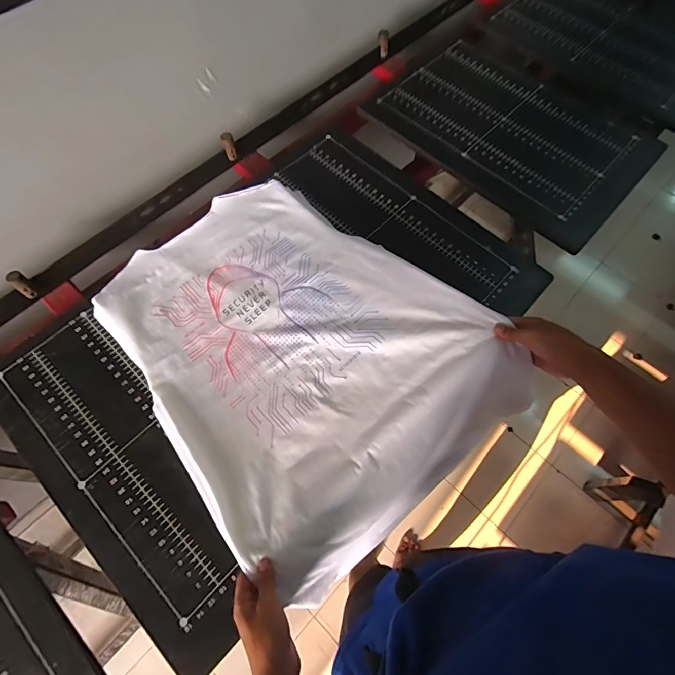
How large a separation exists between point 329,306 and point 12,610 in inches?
24.45

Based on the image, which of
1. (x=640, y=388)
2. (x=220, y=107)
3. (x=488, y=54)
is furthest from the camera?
(x=488, y=54)

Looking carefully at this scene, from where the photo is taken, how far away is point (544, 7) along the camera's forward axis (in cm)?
115.6

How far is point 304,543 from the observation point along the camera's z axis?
52.6 cm

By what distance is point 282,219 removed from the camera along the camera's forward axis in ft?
2.60

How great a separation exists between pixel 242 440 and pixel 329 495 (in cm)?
15.6

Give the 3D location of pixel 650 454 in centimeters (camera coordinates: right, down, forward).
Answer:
(37.6, 14.1, 47.6)

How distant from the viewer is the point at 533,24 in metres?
1.13

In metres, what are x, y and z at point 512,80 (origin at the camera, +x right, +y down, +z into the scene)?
(0.473, -0.694, 1.072)

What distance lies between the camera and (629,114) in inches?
38.87

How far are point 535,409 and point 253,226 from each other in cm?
134.5

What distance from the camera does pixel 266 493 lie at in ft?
1.84

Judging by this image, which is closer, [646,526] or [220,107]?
[220,107]

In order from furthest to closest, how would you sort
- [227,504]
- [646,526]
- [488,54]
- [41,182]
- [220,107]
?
[646,526] > [488,54] > [220,107] > [41,182] > [227,504]

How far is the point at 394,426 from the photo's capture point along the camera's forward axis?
0.58 m

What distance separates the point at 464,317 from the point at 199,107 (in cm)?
70.7

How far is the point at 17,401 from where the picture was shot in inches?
26.10

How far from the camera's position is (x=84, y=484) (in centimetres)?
60.8

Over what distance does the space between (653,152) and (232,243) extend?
960 millimetres

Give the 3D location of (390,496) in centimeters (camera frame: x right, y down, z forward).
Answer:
(7.9, 23.7, 58.9)

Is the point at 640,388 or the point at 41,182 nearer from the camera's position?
the point at 640,388

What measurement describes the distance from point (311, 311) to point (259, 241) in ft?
0.66
